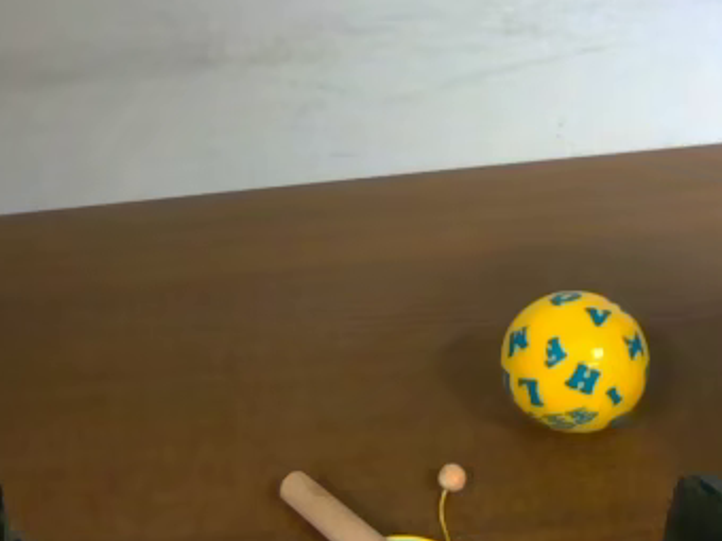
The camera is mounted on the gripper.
How far are the pincers' tips from the yellow ball @ column 572, row 355? A rough figure will do.
Close to 24cm.
